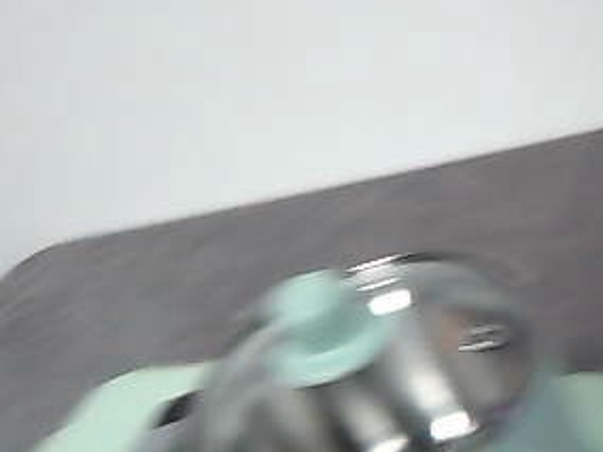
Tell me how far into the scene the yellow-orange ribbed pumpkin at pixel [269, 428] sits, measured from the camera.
not in this picture
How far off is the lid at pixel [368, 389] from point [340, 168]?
575 mm
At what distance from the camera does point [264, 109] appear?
918 mm
